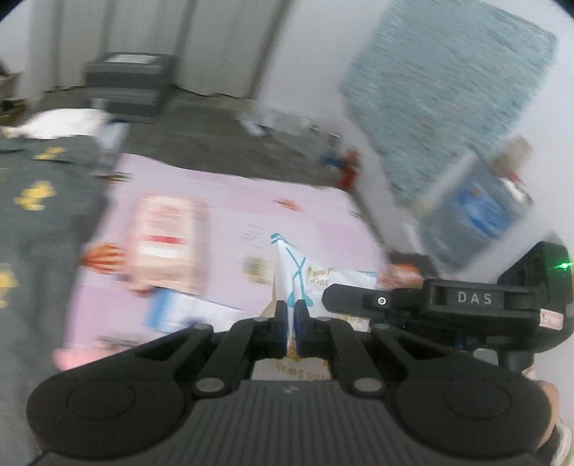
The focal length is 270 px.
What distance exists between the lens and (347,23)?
1.320 metres

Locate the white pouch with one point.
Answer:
(292, 272)

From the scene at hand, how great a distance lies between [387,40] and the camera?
4.122ft

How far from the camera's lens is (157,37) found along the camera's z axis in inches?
55.02

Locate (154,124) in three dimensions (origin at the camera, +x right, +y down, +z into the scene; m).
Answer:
(-0.870, -0.767, 1.439)

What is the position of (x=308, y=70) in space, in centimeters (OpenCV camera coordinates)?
(12.8, -124.2, 161.5)

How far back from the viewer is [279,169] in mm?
1524

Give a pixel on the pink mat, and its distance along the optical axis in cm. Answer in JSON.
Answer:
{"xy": [230, 201], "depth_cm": 55.6}

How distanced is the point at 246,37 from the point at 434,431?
2.217 m

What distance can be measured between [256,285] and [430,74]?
4.414ft

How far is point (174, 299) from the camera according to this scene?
1.246 feet

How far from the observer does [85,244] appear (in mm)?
341

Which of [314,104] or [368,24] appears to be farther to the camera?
[314,104]

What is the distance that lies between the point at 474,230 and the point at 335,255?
1.652 ft

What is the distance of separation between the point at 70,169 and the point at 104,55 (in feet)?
5.674

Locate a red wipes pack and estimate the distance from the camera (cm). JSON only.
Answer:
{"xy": [165, 233], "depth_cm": 38.6}

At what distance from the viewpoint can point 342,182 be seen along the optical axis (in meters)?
1.610

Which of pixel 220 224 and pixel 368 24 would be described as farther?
pixel 368 24

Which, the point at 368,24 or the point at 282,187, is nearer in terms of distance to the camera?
the point at 282,187

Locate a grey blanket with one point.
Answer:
(40, 215)

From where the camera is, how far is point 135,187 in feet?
1.530
